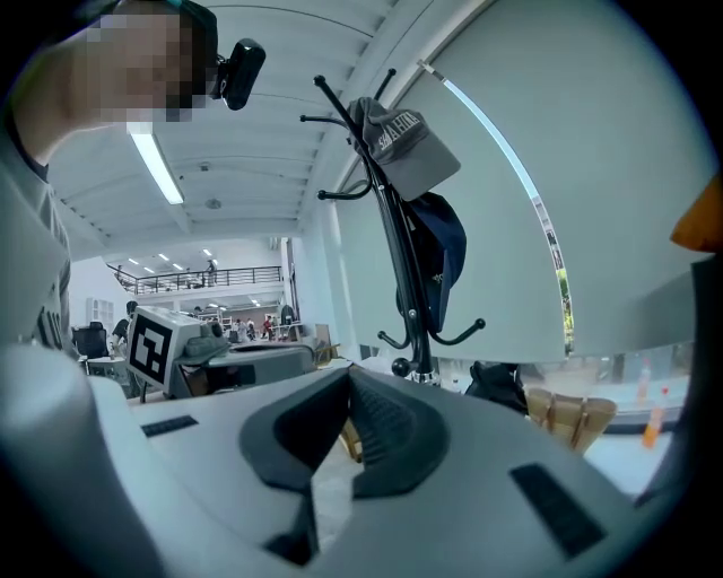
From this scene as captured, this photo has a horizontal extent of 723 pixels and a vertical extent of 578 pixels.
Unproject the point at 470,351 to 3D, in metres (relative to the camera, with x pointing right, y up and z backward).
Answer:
(0.583, -0.319, -0.736)

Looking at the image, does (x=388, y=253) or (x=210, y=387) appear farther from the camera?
(x=388, y=253)

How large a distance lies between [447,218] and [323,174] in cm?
212.3

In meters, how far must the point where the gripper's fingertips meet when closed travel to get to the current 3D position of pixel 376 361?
1.549

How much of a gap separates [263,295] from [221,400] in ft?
13.292

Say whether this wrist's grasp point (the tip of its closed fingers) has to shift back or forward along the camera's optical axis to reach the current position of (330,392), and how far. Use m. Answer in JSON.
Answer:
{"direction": "back", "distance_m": 0.024}

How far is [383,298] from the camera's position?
141.1 centimetres

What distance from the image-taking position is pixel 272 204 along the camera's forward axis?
243.9 centimetres

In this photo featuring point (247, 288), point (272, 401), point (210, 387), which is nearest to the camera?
point (272, 401)

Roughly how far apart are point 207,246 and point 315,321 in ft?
9.841

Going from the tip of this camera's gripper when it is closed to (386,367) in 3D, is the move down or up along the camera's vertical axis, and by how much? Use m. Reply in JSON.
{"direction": "down", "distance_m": 0.626}

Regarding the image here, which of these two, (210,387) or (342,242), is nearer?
(210,387)

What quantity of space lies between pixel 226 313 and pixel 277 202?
8.967ft

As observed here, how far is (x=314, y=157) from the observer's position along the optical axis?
5.748ft

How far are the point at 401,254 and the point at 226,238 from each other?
3231 mm

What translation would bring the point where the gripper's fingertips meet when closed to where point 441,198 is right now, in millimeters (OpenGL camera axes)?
(167, 222, -169)

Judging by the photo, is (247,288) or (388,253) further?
(247,288)

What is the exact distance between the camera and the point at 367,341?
66.84 inches

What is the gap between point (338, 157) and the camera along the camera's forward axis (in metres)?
1.563

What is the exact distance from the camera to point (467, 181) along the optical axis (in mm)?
660

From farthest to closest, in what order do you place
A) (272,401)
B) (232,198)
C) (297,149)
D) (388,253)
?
(232,198)
(297,149)
(388,253)
(272,401)

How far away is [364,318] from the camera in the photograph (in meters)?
1.722

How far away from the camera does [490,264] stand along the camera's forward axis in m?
0.631

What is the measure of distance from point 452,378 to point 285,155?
8.670ft

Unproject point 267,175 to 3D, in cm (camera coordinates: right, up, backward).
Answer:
(-113.8, 146.8, -183.1)

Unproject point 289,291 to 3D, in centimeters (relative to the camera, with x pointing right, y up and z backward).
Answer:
(-132.0, -6.7, -332.2)

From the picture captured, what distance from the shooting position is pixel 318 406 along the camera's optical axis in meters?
0.073
